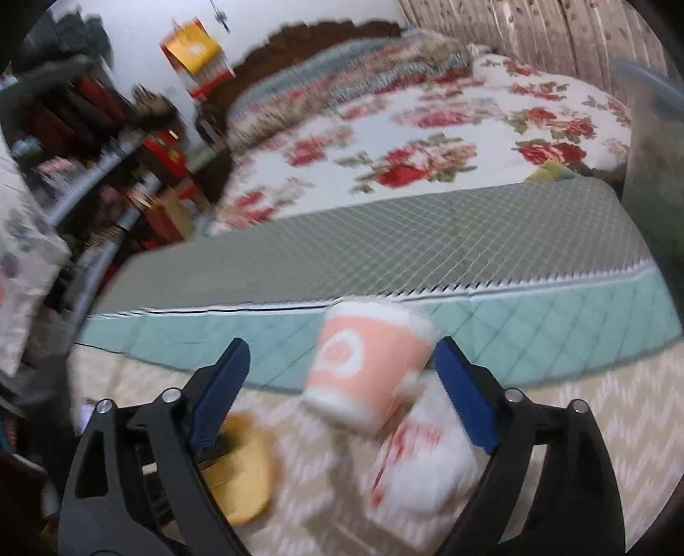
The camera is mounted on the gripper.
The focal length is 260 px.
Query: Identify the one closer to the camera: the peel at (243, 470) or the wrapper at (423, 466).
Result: the wrapper
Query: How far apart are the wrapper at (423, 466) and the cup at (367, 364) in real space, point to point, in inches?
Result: 2.6 inches
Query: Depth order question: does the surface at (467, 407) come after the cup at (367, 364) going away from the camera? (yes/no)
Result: no
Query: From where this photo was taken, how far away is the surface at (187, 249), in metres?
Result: 0.455 metres
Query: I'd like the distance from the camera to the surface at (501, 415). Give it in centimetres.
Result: 6.1 centimetres
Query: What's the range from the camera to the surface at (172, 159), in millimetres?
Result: 1498 millimetres
